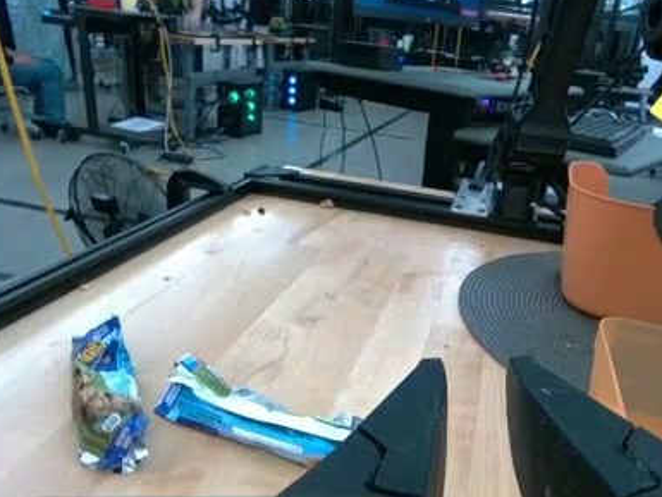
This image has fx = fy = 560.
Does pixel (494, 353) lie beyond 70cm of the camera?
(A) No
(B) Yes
A
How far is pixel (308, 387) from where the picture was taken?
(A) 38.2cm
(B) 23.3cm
A
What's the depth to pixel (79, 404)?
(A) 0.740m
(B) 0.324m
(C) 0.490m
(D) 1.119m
B
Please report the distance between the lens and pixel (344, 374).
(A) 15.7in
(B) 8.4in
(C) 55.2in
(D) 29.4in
A
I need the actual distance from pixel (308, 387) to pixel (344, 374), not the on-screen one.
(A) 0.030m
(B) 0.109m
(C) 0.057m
A
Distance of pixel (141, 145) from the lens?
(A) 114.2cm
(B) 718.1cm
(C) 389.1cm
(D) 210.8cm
C
